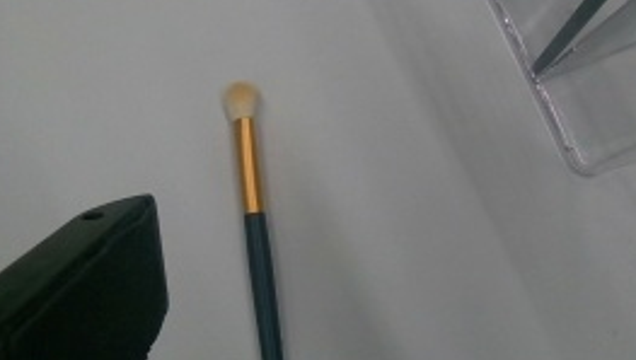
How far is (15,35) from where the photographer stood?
198 millimetres

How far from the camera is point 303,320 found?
0.612 feet

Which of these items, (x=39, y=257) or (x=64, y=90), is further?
(x=64, y=90)

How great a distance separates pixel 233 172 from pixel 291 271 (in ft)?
0.136

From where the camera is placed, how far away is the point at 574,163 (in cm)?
19.3

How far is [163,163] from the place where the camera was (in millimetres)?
193

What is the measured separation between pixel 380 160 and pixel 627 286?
10.6cm

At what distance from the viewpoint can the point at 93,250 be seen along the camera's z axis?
74mm

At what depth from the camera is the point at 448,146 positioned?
19.7 cm

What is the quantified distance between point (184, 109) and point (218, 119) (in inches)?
0.50

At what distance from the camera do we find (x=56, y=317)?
65 millimetres

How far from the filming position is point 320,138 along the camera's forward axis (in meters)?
0.196

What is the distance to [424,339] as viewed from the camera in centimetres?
18.6

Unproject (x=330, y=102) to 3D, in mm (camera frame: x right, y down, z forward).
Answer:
(5, -29, 198)

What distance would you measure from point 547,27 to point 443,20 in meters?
0.043

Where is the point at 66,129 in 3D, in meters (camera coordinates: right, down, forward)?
(-0.088, -0.018, 0.193)

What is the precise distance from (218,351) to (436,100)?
12.1 centimetres

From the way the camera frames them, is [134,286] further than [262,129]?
No

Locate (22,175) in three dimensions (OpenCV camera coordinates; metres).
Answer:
(-0.101, -0.002, 0.190)

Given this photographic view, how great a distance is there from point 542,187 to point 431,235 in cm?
4.8

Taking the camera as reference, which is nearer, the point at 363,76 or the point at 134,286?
the point at 134,286
